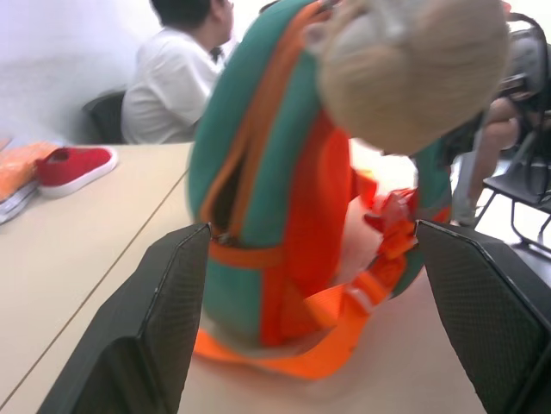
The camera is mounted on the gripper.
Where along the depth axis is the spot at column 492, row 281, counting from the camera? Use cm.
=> ~6.7 centimeters
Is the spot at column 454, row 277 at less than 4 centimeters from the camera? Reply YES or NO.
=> NO
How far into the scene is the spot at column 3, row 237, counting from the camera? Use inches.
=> ~15.7 inches
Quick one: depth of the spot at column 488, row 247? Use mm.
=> ~73 millimeters
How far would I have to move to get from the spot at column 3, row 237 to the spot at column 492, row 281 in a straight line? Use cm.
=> ~49.5 centimeters
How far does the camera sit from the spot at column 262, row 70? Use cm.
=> ~17.1 centimeters
